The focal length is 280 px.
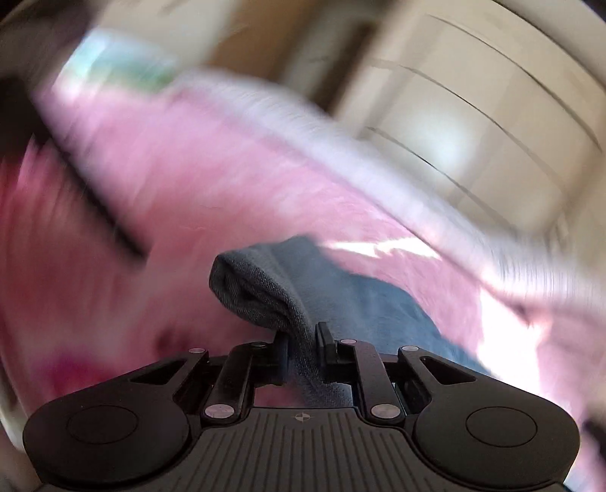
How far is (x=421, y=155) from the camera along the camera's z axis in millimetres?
1849

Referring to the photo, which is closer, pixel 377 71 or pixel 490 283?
pixel 490 283

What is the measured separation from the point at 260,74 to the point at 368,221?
2.135 metres

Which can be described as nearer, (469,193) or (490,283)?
(490,283)

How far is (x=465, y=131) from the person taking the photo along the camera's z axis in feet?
5.346

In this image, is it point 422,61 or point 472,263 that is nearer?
point 472,263

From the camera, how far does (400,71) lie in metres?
1.670

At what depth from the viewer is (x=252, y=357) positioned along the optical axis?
8.5 cm

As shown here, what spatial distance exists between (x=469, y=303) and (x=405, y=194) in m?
0.363

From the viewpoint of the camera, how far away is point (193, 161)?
15.89 inches

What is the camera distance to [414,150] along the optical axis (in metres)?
1.862

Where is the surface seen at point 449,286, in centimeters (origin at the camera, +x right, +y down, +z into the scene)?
(31.1, 5.7, 51.5)

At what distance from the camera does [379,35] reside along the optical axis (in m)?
1.597

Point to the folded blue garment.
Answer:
[341,298]

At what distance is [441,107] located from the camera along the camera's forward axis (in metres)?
1.650

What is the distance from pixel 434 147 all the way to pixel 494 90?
727mm

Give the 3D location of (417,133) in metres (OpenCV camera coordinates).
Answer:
(0.896, -0.944, 1.802)

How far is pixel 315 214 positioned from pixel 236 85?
742 mm
